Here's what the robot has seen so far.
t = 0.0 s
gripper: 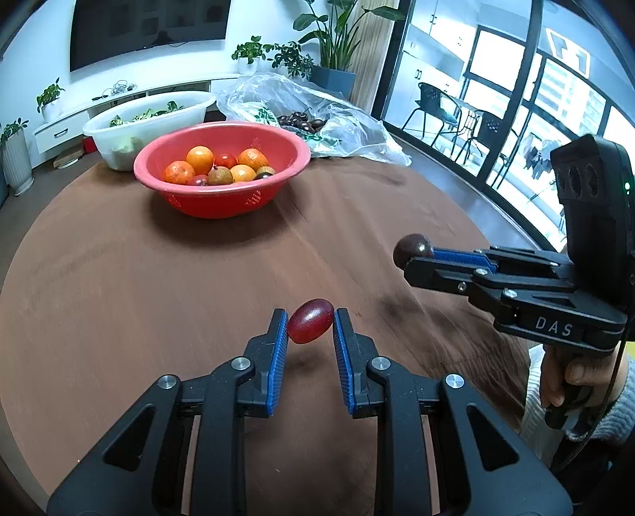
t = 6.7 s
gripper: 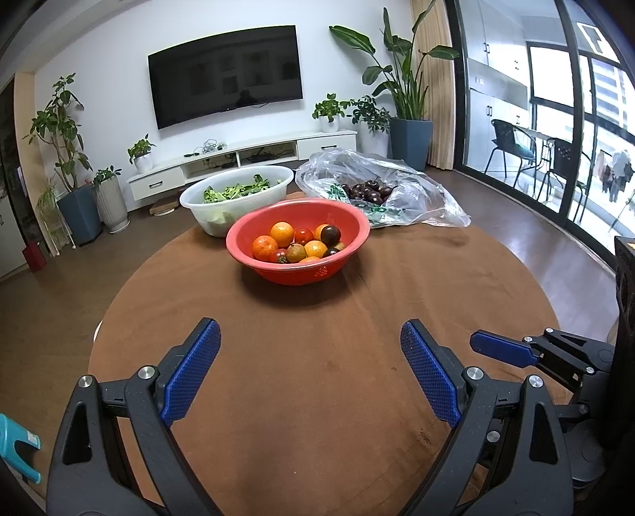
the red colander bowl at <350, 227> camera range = 361 mm
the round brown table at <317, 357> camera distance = 225 mm
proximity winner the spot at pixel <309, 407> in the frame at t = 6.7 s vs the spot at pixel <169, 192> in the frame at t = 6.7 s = the spot at pixel <309, 407> in the frame at t = 6.7 s
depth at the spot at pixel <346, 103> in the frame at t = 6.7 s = 1843 mm
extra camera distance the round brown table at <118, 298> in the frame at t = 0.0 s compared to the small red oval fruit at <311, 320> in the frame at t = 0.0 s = 36 mm
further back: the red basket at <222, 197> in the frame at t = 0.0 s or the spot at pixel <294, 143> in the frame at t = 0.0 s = the spot at pixel <294, 143> in the frame at t = 0.0 s
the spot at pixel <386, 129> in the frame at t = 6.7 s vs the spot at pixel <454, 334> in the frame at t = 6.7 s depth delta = 1715 mm
